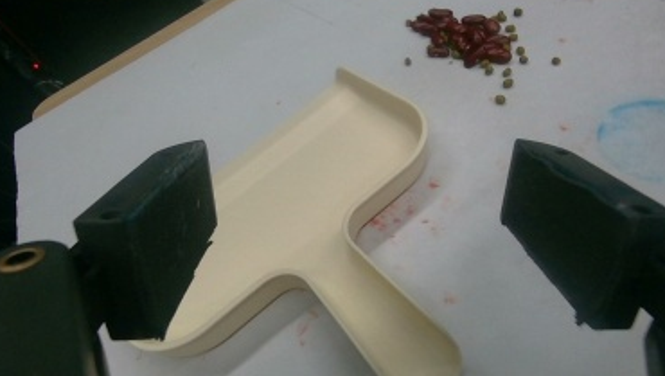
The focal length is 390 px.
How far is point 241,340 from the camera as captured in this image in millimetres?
172

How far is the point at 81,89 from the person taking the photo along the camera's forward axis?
17.32 inches

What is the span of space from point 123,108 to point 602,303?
14.41 inches

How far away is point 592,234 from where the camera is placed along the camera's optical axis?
2.96 inches

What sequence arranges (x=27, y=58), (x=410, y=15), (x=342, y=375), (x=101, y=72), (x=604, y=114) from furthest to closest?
(x=27, y=58), (x=101, y=72), (x=410, y=15), (x=604, y=114), (x=342, y=375)

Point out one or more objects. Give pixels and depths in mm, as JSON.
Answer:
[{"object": "dustpan", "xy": [319, 209], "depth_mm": 202}]

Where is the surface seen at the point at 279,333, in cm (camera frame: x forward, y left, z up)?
(16.9, 2.3, -6.3)

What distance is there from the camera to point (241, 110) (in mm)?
282

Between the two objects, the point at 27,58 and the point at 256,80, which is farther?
the point at 27,58

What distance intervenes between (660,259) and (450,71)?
19.3cm

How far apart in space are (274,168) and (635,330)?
0.600ft

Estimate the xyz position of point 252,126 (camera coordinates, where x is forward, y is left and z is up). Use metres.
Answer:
(0.266, 0.054, 0.041)

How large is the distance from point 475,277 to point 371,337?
4.8 centimetres

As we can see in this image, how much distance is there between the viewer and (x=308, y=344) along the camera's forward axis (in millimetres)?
162

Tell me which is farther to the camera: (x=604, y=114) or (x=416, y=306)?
(x=604, y=114)

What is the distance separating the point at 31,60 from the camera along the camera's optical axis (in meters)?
1.554

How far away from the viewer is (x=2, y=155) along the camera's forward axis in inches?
44.57

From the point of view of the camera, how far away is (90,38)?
1.604 meters
